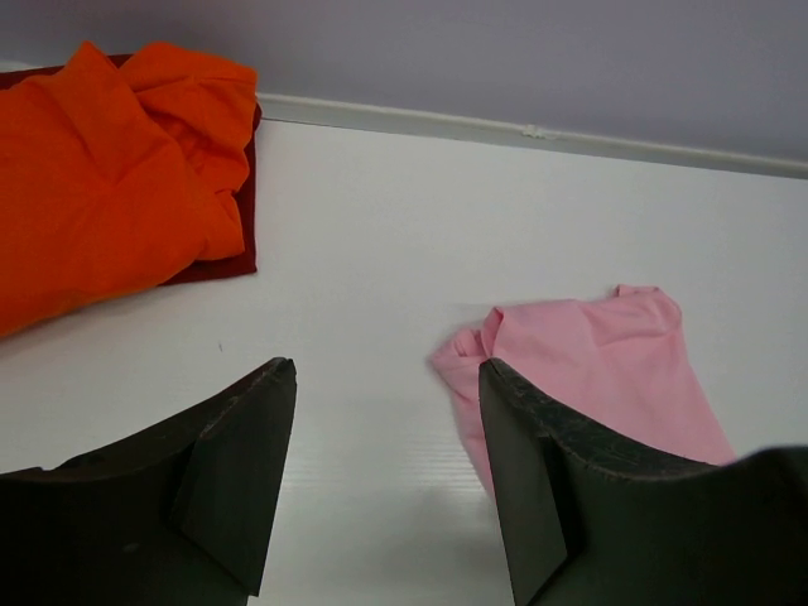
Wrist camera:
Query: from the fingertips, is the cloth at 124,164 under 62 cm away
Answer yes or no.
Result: Yes.
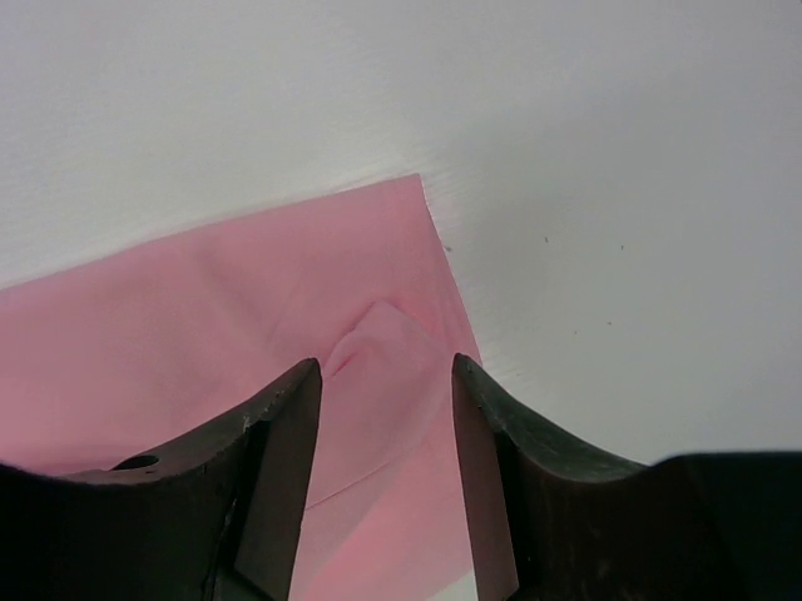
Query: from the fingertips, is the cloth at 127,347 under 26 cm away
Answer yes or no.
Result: Yes.
